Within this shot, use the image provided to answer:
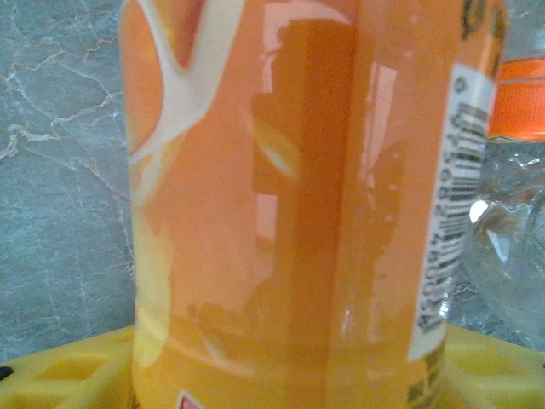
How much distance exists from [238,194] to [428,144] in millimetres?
30

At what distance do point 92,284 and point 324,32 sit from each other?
100mm

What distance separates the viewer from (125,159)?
104 mm

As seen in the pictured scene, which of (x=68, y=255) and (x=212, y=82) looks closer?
(x=212, y=82)

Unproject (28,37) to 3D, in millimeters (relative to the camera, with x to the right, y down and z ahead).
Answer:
(-71, -49, 98)

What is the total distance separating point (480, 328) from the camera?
0.12 metres

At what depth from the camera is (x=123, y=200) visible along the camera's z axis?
0.344ft

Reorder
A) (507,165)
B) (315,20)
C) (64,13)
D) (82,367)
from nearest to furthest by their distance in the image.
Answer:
(315,20), (82,367), (64,13), (507,165)

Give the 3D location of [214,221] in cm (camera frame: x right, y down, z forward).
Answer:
(-0.8, 0.3, 5.2)

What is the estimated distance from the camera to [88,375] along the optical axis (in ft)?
0.23

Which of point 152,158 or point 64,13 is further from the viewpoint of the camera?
point 64,13

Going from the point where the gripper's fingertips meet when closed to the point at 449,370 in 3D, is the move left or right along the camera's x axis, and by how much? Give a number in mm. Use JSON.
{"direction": "right", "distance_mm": 31}

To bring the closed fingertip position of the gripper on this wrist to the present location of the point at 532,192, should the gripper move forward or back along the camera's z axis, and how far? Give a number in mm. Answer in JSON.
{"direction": "forward", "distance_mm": 29}

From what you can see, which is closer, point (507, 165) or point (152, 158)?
point (152, 158)

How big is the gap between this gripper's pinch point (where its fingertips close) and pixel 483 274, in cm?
8.4

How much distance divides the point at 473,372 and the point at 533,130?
0.194ft

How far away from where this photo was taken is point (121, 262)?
0.349ft

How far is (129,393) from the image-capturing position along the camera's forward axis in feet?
0.23

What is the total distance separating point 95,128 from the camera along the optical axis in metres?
0.10

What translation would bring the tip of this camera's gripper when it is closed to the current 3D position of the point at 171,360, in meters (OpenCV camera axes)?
(-0.018, -0.008, -0.037)

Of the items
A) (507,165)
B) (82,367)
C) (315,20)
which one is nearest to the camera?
(315,20)

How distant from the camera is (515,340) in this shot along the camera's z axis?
0.13 metres

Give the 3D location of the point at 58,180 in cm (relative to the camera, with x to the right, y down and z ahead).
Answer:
(-6.5, -0.8, 10.2)

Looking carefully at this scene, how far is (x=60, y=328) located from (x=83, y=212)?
38 millimetres

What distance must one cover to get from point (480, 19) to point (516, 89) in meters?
0.04

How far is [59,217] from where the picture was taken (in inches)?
4.06

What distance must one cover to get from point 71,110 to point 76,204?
1.12 inches
